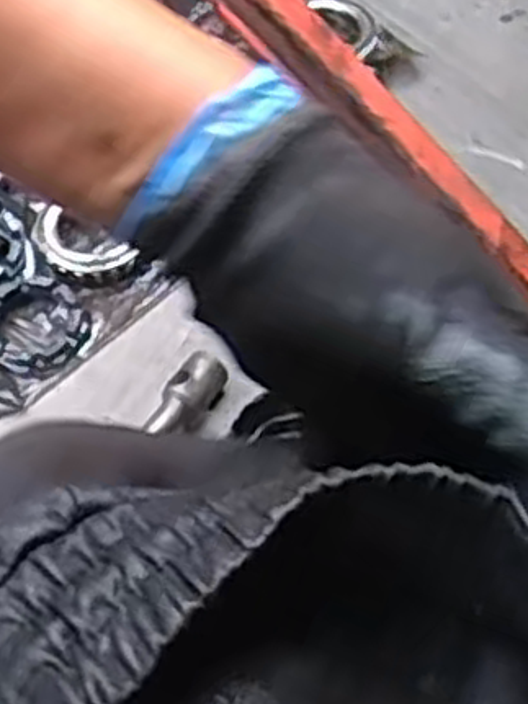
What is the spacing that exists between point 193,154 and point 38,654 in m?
0.13

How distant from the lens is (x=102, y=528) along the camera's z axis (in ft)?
0.92

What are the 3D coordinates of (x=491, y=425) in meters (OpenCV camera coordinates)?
(0.055, 0.017, 0.266)

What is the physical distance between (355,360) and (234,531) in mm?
56

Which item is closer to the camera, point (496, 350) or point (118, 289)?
point (496, 350)

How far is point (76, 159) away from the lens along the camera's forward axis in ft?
1.00

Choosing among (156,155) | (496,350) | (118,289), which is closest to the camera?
(496,350)

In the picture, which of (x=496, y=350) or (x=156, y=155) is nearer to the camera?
(x=496, y=350)

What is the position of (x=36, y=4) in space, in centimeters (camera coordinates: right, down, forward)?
(-6.1, -9.3, 28.7)

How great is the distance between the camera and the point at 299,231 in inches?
11.20

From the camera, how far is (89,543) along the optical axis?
0.28 meters

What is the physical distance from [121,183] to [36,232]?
3.394 ft

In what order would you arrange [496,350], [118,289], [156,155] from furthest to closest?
[118,289]
[156,155]
[496,350]

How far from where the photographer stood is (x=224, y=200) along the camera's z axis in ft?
0.96

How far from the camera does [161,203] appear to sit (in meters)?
0.30

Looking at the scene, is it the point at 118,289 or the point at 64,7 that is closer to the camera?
the point at 64,7

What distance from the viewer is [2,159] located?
0.31 meters

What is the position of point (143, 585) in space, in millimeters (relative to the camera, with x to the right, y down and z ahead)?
(-28, 54, 259)

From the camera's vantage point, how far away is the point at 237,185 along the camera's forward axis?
0.954ft

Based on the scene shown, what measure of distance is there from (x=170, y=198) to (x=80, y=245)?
101.5cm

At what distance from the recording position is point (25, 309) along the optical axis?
1.26m
